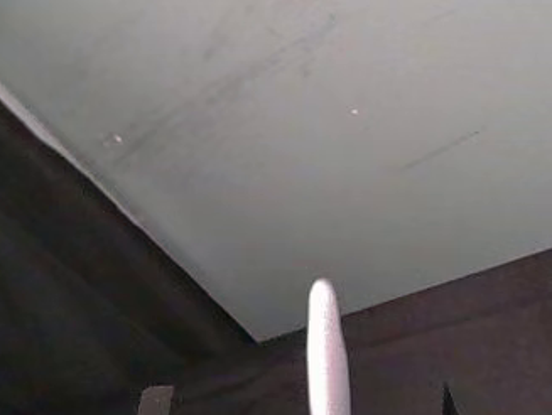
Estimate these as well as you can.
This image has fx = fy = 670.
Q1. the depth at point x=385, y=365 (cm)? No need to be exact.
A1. The range from the camera to point x=385, y=365 is 46 cm.

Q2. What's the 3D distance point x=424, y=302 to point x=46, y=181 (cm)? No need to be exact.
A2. The real-world distance between point x=424, y=302 and point x=46, y=181 is approximately 64 cm.

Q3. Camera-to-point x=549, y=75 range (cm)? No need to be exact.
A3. Looking through the camera, point x=549, y=75 is about 66 cm away.

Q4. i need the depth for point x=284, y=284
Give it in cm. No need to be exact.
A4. The depth at point x=284, y=284 is 101 cm.

